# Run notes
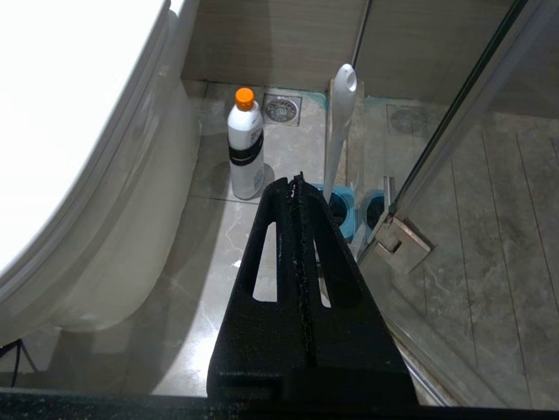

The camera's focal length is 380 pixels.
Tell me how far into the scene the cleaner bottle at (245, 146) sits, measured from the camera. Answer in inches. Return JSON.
{"estimate_in": 26.6}
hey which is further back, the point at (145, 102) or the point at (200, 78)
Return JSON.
{"estimate": "point at (200, 78)"}
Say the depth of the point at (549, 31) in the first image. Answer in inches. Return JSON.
{"estimate_in": 9.1}
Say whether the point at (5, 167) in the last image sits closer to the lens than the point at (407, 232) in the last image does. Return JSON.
{"estimate": true}
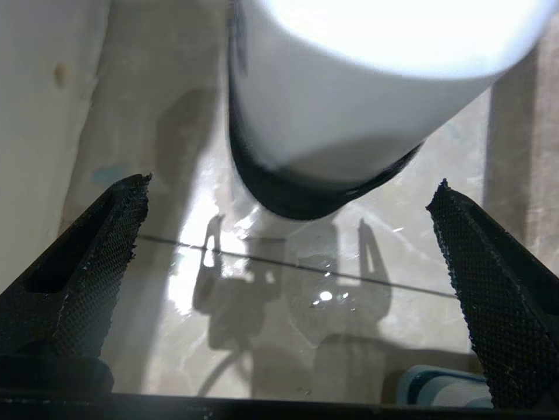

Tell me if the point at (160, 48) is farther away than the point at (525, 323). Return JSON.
{"estimate": true}
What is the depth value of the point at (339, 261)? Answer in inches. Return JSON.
{"estimate_in": 10.3}
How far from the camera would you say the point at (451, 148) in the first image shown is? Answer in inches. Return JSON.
{"estimate_in": 12.8}
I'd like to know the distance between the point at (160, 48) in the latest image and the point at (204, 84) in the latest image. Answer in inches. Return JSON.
{"estimate_in": 1.5}
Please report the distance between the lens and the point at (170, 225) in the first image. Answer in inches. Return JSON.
{"estimate_in": 30.4}
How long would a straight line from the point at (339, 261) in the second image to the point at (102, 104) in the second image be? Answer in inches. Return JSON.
{"estimate_in": 7.6}
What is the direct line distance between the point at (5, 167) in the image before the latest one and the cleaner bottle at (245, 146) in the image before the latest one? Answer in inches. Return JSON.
{"estimate_in": 16.1}
